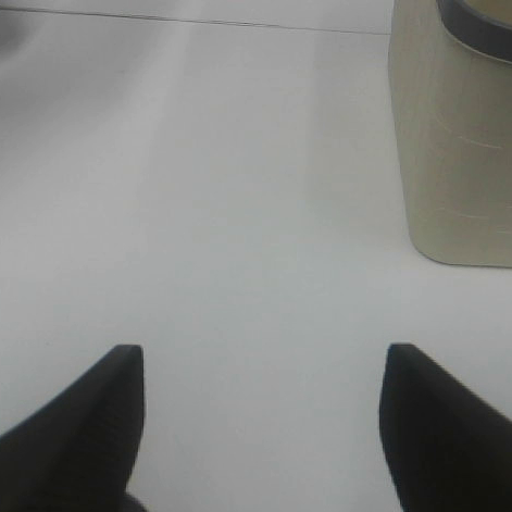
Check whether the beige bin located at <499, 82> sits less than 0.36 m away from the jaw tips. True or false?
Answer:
true
